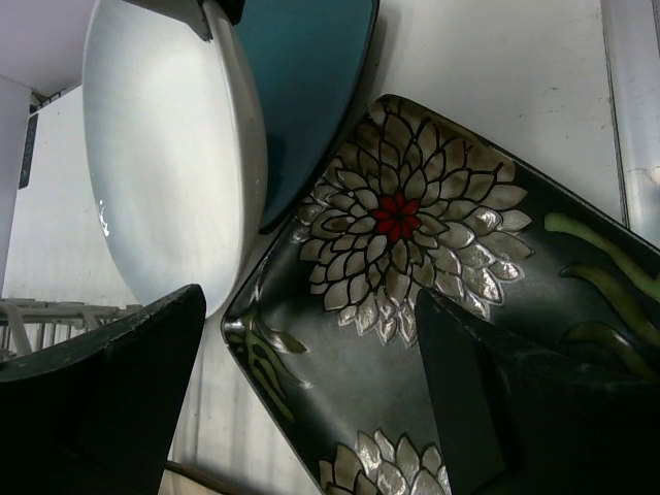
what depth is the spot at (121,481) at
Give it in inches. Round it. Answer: Roughly 4 inches.
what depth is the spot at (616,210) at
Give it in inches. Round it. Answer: Roughly 7 inches.
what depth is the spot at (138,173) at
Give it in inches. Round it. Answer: Roughly 12 inches.
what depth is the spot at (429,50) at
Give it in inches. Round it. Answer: Roughly 10 inches.
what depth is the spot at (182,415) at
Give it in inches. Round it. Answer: Roughly 13 inches.
